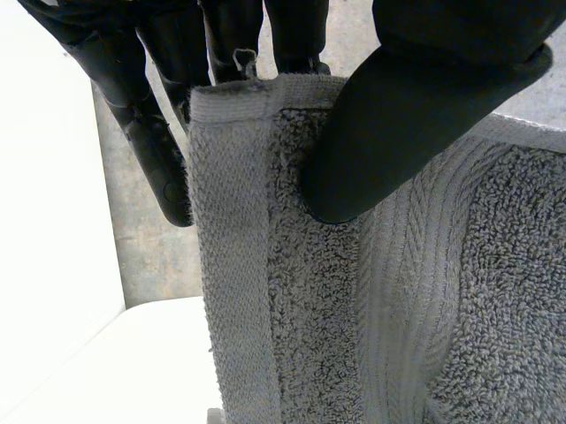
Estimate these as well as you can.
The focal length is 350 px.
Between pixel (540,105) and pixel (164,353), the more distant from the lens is pixel (540,105).
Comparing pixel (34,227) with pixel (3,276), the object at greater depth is pixel (34,227).
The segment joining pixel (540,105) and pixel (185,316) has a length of 80.6 cm.
